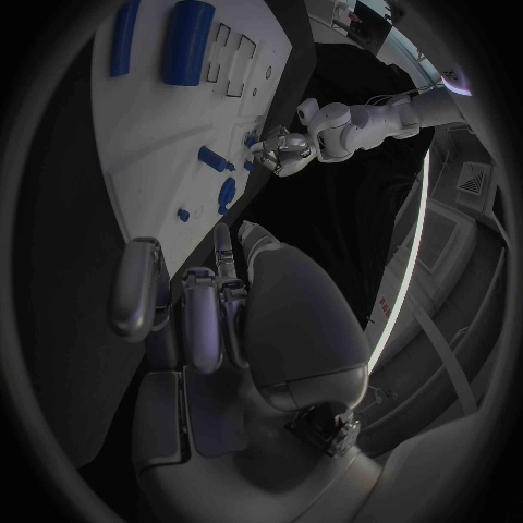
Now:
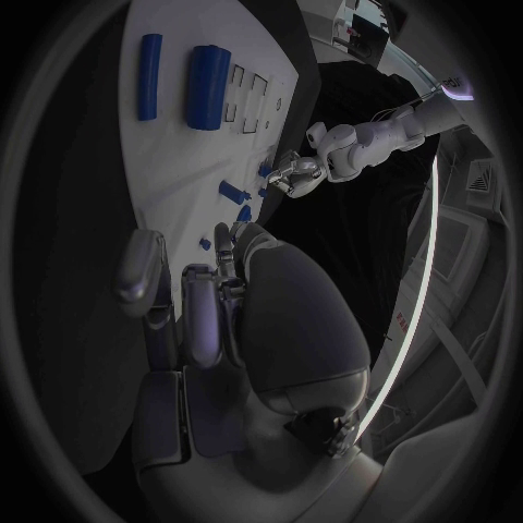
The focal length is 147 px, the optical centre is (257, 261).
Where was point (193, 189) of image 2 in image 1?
[169, 152]
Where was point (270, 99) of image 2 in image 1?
[259, 65]
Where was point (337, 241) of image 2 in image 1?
[324, 222]
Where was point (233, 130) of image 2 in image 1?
[216, 92]
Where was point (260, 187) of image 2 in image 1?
[246, 160]
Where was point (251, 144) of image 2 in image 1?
[236, 111]
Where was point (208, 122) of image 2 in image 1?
[186, 77]
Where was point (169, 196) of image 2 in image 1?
[141, 159]
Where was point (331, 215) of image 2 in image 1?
[319, 195]
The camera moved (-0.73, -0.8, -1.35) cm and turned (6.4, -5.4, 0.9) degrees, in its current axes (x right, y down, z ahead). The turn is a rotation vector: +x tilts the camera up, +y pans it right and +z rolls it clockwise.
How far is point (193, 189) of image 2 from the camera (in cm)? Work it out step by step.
Match in image 1: (169, 152)
Lens distortion: too large to triangulate
Depth by eye ≈ 14.9 cm
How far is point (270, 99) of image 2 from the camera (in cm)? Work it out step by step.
Match in image 1: (259, 65)
Lens distortion: too large to triangulate
Depth by eye ≈ 19.8 cm
